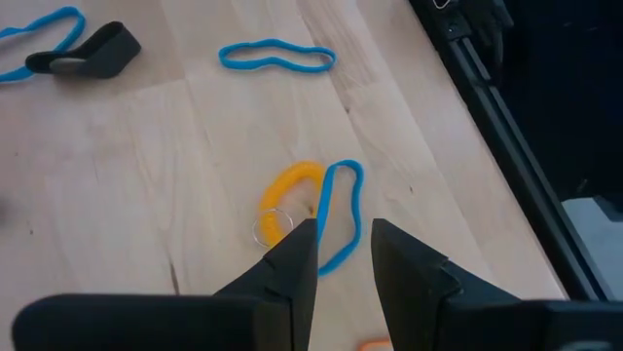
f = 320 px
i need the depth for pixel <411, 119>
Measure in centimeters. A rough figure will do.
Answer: 23cm
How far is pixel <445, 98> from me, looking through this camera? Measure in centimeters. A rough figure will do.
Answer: 24cm
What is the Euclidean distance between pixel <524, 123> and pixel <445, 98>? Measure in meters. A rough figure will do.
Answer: 0.07m
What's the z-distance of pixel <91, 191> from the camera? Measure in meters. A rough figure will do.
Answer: 0.18m
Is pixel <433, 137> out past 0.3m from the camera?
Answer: no
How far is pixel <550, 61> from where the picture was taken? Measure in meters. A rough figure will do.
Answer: 0.50m
